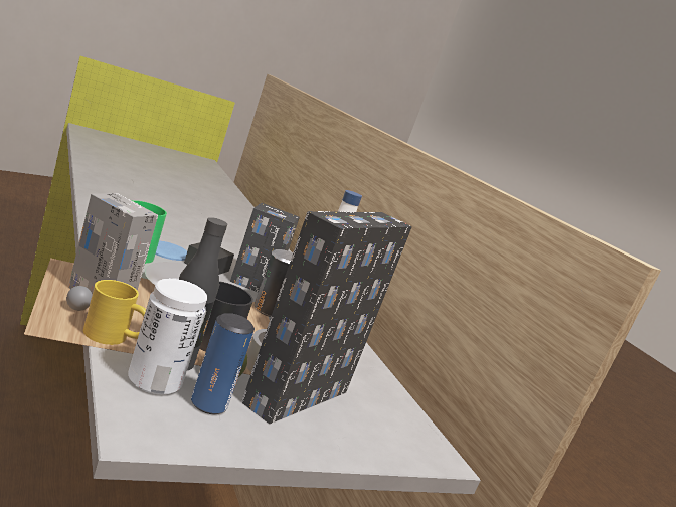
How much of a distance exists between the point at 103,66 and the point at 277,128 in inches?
25.52

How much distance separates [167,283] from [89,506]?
118.2 centimetres

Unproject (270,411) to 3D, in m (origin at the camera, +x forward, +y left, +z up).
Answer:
(0.912, 0.095, -0.222)

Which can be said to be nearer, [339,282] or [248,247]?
[339,282]

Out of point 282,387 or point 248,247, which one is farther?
point 248,247

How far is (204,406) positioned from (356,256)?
292 millimetres

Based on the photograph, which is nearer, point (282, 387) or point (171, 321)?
point (171, 321)

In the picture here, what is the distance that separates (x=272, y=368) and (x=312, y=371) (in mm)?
71

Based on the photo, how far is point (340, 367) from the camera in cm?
102.3

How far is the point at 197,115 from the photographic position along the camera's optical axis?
96.10 inches

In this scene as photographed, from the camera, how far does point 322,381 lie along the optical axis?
0.993 meters

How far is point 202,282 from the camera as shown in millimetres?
923

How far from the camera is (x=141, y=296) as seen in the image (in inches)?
45.45

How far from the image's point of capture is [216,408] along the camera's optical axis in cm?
88.1

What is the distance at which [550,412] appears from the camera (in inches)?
40.47

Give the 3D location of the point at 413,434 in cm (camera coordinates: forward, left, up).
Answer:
(103.9, -11.9, -28.4)

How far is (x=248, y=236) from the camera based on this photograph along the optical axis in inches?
53.04
